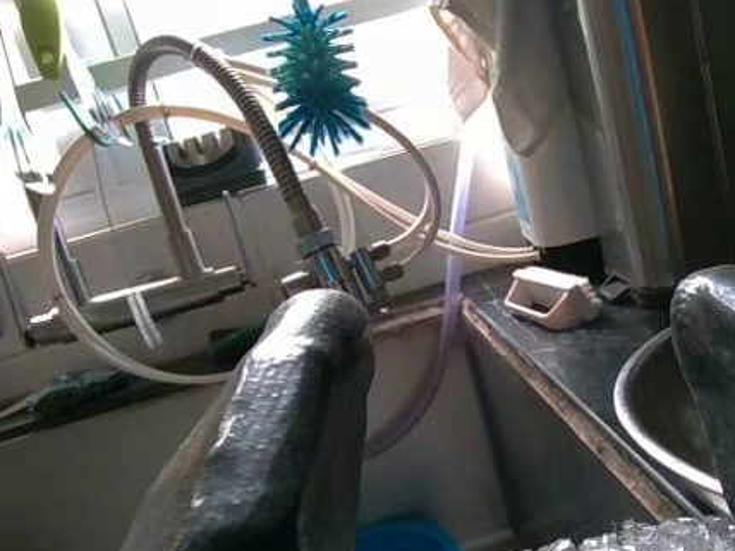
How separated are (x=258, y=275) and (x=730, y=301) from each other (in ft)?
1.692

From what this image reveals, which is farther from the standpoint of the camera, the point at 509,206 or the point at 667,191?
the point at 509,206

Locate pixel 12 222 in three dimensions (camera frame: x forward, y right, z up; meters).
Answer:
(0.623, -0.307, 0.045)

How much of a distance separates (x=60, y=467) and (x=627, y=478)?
48.4 cm

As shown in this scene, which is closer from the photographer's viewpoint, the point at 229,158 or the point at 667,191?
the point at 667,191

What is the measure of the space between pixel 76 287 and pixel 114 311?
0.038m

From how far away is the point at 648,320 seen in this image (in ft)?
1.162

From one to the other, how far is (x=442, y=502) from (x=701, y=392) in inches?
20.40

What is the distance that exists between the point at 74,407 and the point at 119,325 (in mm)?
75

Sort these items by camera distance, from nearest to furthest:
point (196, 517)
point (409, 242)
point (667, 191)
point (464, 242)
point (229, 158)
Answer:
point (196, 517) → point (667, 191) → point (409, 242) → point (464, 242) → point (229, 158)

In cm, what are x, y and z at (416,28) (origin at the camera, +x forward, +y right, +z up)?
(61.0, 4.4, 21.8)

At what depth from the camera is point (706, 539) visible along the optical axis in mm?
125

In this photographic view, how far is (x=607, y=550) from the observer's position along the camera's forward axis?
5.25 inches

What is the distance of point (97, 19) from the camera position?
63.8 cm

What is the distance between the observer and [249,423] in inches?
2.46

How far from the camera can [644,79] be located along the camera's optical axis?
355mm

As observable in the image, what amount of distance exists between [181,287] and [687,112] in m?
0.395

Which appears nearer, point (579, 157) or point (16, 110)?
point (579, 157)

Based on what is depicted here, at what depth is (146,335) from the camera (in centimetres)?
53.1

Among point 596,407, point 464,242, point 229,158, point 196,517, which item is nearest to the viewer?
point 196,517

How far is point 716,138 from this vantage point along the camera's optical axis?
1.148 feet

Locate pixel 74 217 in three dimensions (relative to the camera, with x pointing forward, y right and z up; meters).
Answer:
(0.599, -0.245, 0.048)

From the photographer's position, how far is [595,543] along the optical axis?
0.136 meters
